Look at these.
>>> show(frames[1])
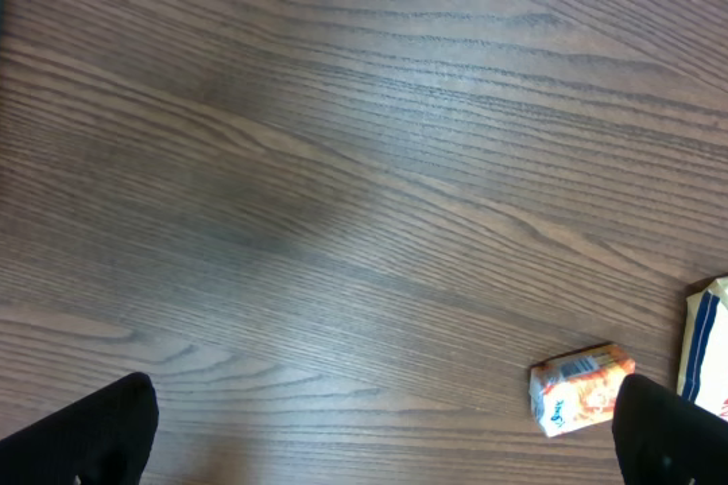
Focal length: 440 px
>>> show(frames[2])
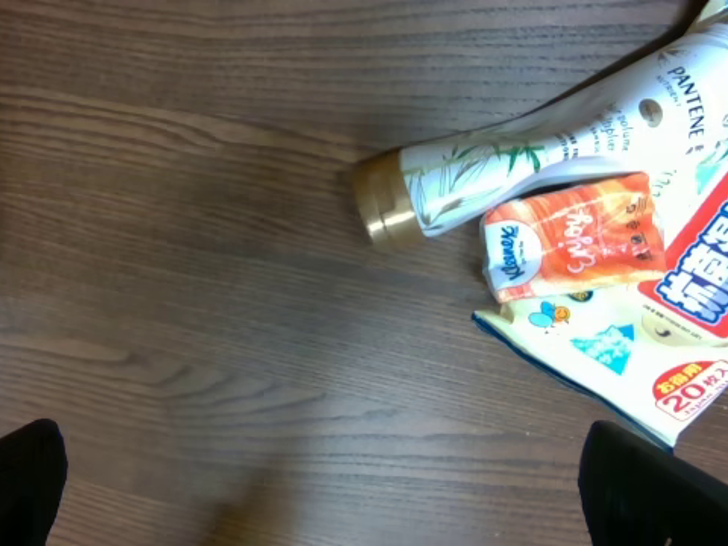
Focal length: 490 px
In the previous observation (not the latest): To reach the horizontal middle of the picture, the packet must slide left.
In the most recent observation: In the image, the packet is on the right.
